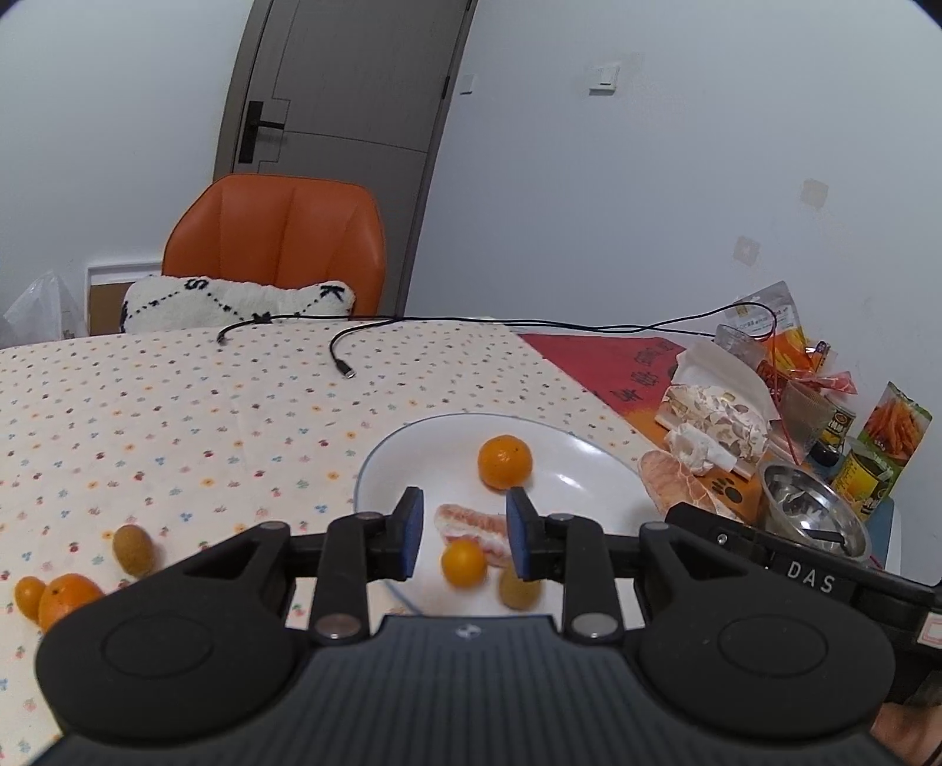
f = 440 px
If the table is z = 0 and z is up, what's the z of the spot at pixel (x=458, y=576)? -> 0.028 metres
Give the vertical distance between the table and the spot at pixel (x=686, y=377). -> 0.065 metres
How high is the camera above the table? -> 0.200 metres
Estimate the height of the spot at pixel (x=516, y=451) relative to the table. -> 0.039 metres
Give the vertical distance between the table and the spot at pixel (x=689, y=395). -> 0.050 metres
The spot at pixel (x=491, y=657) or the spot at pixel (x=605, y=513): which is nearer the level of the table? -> the spot at pixel (x=605, y=513)
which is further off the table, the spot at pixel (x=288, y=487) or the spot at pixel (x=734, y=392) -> the spot at pixel (x=734, y=392)
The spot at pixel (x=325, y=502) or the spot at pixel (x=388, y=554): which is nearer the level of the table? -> the spot at pixel (x=325, y=502)
